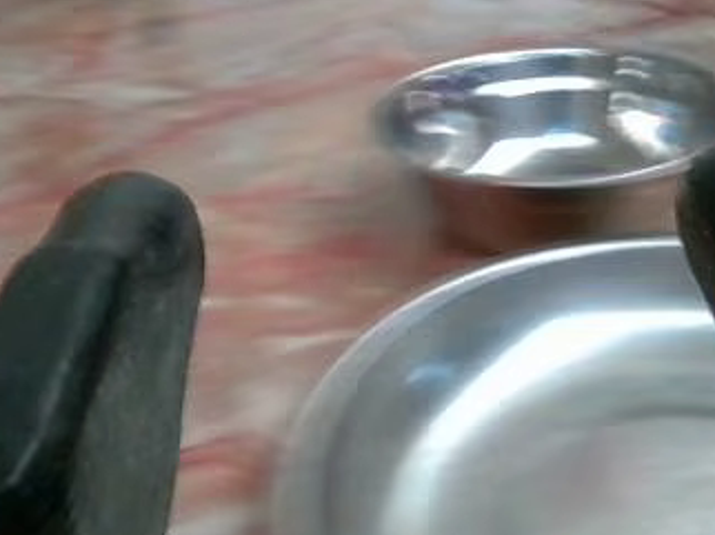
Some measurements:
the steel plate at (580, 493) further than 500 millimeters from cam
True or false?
False.

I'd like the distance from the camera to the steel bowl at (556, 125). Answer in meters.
Approximately 0.376 meters.

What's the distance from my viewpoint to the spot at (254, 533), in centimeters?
22.3 centimeters.

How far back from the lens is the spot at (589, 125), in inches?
Its depth is about 14.6 inches.

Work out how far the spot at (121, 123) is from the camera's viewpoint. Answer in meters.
0.543 meters from the camera.

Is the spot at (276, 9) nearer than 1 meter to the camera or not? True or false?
True.

